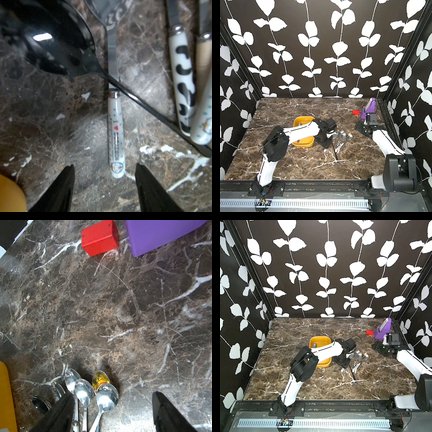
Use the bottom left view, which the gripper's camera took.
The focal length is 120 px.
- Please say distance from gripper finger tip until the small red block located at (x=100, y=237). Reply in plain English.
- 21.0 cm.
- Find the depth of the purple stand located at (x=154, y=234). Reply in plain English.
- 15.9 cm.
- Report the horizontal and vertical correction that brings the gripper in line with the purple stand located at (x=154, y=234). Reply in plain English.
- Jog 5.6 cm right and 12.2 cm up.
